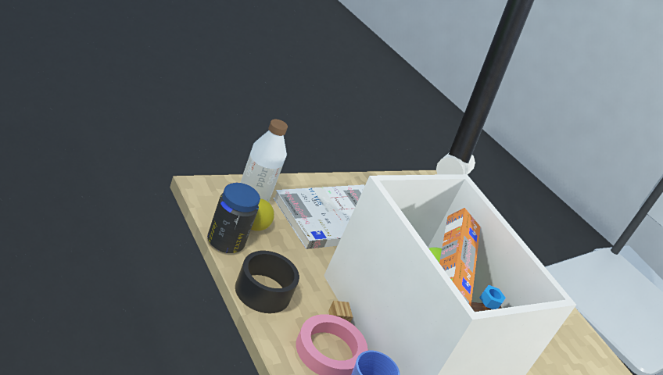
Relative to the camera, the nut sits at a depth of 3.9 feet.
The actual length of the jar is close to 0.4 feet.
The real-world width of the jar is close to 0.2 feet.
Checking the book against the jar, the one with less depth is the jar.
